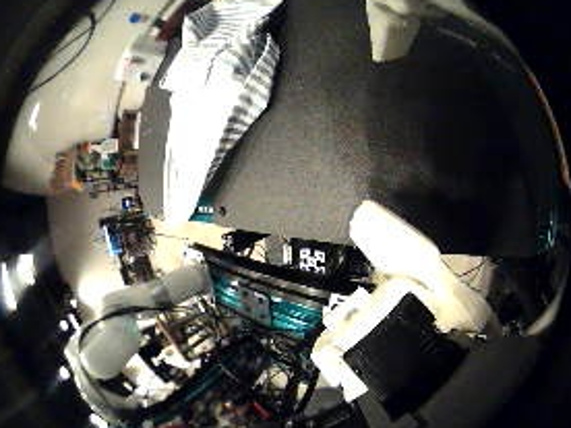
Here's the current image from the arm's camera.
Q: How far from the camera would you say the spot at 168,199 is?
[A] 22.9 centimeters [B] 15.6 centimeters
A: [A] 22.9 centimeters
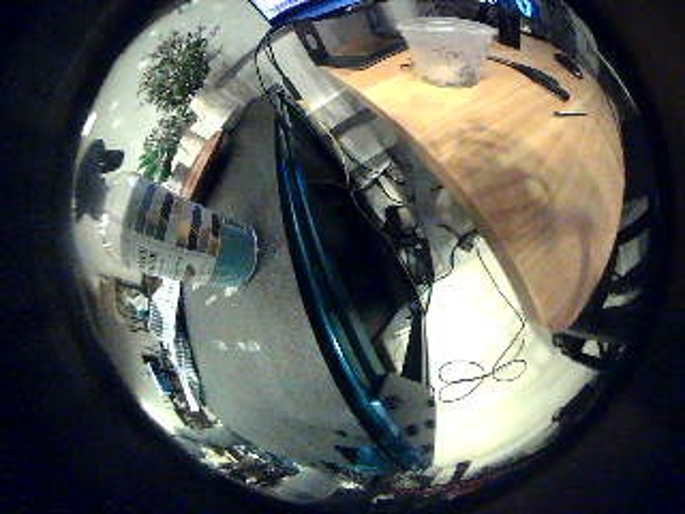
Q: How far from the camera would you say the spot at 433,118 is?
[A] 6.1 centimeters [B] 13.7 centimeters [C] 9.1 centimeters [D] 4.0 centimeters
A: [B] 13.7 centimeters
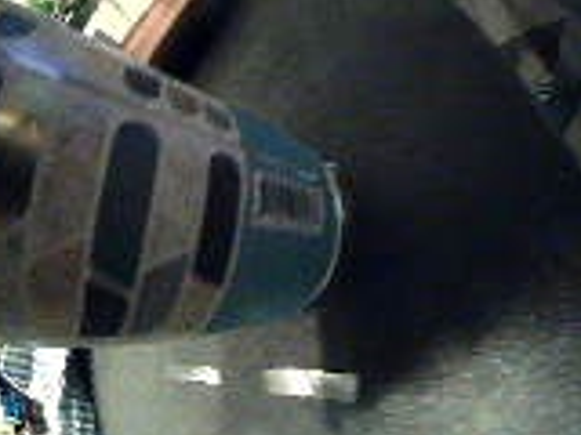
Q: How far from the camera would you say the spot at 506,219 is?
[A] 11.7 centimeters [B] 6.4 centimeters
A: [B] 6.4 centimeters
